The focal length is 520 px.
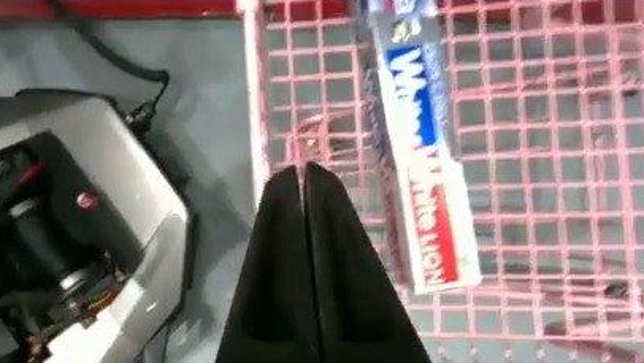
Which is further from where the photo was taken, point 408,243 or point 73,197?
point 73,197

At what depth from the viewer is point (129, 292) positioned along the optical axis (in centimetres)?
76.1

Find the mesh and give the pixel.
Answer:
[517,252]

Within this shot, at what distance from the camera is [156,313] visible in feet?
2.548

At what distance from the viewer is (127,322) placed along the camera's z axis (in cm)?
75.5

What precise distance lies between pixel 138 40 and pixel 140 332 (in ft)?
1.976

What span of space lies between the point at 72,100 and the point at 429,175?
0.638m

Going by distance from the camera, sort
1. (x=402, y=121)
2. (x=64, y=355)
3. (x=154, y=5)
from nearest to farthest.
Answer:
1. (x=402, y=121)
2. (x=64, y=355)
3. (x=154, y=5)

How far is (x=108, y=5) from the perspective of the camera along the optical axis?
972 millimetres

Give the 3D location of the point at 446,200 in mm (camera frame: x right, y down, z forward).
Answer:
(87, 14, 393)

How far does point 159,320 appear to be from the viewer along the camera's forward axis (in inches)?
30.70

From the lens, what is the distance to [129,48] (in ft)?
3.427

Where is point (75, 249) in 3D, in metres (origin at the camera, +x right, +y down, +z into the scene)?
(-0.418, 0.115, 0.825)

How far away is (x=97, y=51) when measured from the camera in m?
0.937

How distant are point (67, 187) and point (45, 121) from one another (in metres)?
0.115

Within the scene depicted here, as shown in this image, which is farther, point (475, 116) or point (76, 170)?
point (475, 116)

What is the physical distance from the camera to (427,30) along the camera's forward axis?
395 millimetres

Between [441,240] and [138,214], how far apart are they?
1.770 ft
